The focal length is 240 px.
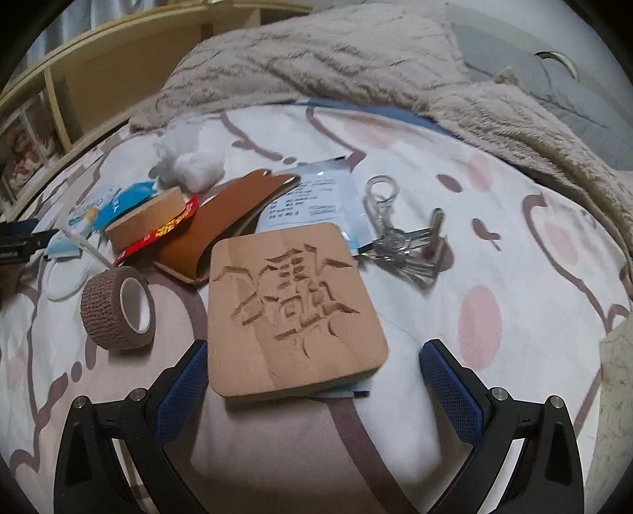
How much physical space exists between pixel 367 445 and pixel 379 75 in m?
0.474

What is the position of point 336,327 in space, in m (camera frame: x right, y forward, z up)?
(0.006, 0.082, -0.019)

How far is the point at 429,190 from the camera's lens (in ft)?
0.556

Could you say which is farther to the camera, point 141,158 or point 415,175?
point 141,158

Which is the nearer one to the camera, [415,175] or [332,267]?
[332,267]

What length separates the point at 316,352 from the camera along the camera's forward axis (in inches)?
3.03

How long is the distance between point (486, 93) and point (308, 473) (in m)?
0.482

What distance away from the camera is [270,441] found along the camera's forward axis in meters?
0.078

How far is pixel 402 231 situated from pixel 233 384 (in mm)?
112

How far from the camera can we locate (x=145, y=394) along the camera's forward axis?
61 mm

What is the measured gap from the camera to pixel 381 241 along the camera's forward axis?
131 mm

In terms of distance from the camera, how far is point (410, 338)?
104 mm

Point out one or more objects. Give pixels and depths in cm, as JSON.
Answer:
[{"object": "tan tape roll", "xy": [149, 217], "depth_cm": 12.2}, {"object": "carved character", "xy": [295, 312], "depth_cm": 8.7}, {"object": "printed bedsheet", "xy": [514, 257], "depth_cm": 13.0}]

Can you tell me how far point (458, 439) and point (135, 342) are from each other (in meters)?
0.152

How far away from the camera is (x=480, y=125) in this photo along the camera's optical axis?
223 millimetres

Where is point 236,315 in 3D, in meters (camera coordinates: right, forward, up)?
(-0.031, 0.086, -0.016)

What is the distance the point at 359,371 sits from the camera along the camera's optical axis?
0.238ft
